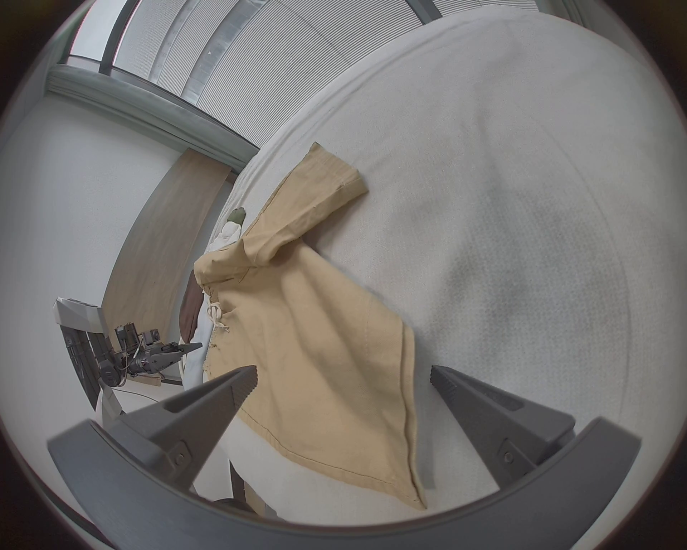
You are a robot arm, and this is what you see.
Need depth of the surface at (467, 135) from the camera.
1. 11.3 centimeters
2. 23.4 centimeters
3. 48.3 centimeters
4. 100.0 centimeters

1

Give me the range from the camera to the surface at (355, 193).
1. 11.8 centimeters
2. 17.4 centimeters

2

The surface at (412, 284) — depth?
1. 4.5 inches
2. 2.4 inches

1

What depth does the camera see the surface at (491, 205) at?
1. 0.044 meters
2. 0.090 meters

2

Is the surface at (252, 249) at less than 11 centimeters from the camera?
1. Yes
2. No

2

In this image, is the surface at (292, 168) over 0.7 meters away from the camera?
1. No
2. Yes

1

